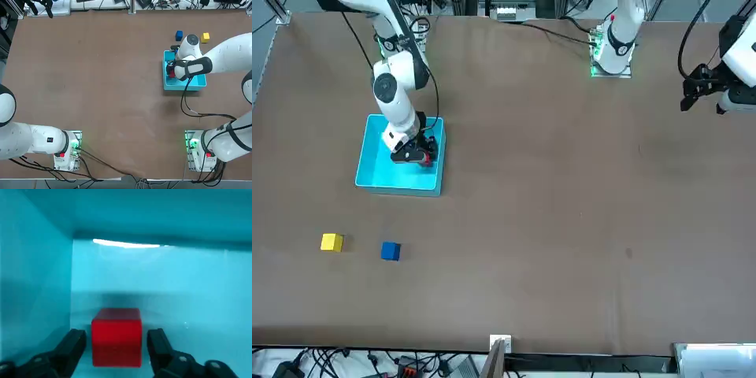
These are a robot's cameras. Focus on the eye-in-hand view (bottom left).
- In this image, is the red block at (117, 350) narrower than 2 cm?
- No
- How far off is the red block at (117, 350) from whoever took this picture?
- Its depth is about 14.8 cm.
